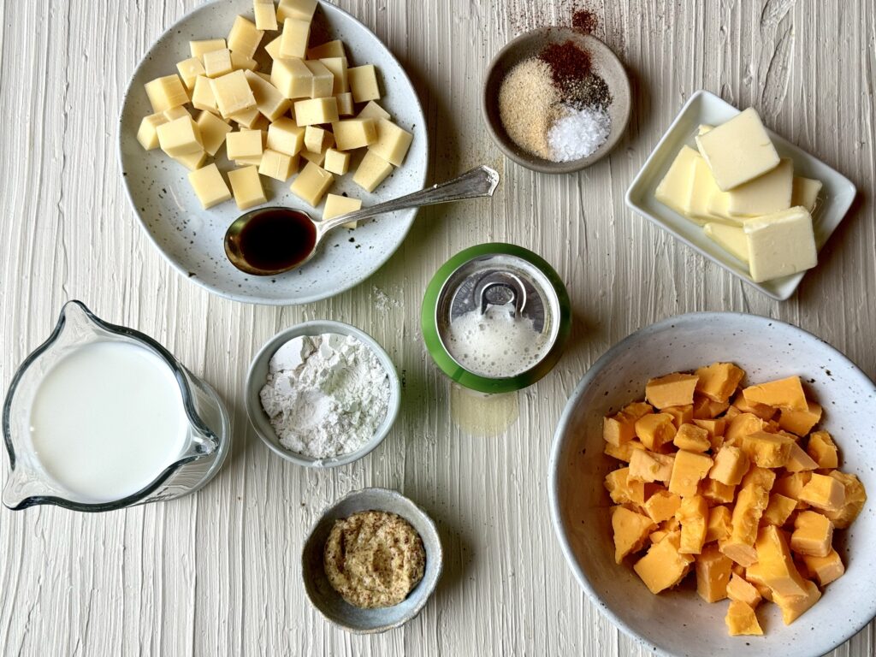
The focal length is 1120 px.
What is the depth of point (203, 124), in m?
0.624
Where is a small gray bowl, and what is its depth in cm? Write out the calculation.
Pixel: (262, 375)
Edge pixels: (246, 390), (400, 395)
Span in the image = √((400 - 246)² + (395 - 390)²) = 154 px
Actual span ≈ 8.2 cm
Distance = focal length × actual span / span in the image = 1120 × 8.2 / 154 = 59.6 cm
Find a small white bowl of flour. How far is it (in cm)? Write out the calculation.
Pixel: (322, 393)
Edge pixels: (247, 395), (399, 393)
Span in the image = √((399 - 247)² + (395 - 393)²) = 152 px
Actual span ≈ 8.1 cm
Distance = focal length × actual span / span in the image = 1120 × 8.1 / 152 = 59.7 cm
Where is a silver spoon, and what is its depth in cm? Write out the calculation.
Pixel: (306, 233)
Edge pixels: (225, 252), (496, 179)
Span in the image = √((496 - 225)² + (252 - 179)²) = 281 px
Actual span ≈ 15.5 cm
Distance = focal length × actual span / span in the image = 1120 × 15.5 / 281 = 61.8 cm
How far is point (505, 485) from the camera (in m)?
0.616
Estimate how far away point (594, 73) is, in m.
0.629
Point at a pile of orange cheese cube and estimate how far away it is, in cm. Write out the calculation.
Pixel: (729, 491)
Edge pixels: (640, 402), (824, 586)
Span in the image = √((824 - 640)² + (586 - 402)²) = 260 px
Actual span ≈ 13.0 cm
Distance = focal length × actual span / span in the image = 1120 × 13.0 / 260 = 56.0 cm
